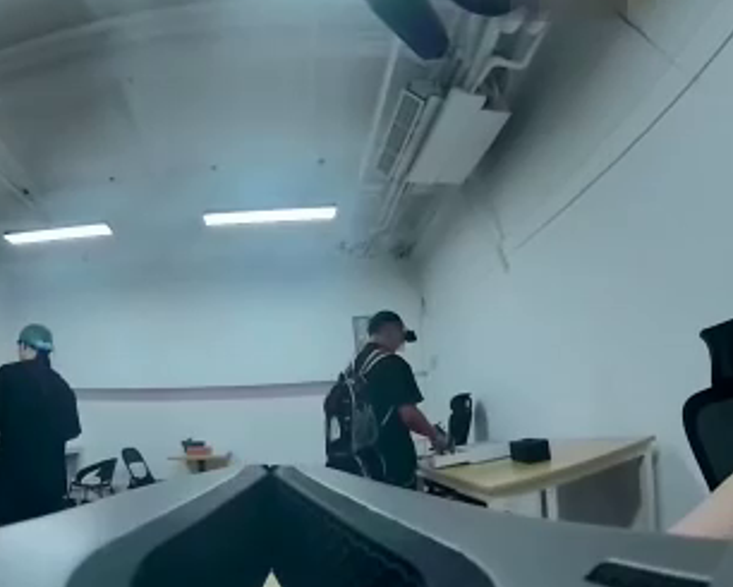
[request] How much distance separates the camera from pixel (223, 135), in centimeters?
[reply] I'd say 286.5 cm.
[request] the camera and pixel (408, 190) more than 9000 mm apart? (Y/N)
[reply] N
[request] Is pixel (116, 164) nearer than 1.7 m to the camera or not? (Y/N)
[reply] N
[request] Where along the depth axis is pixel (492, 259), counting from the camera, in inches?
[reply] It's about 129.6 in away.
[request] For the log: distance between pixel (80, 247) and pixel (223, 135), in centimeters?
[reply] roughly 276.6 cm
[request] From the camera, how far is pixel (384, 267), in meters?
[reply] I'd say 4.982 m.
